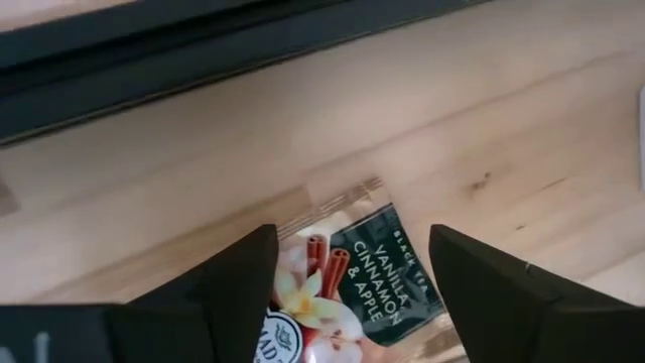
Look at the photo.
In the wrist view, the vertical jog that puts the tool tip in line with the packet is 0.7 in down.
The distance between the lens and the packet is 4.3 in.
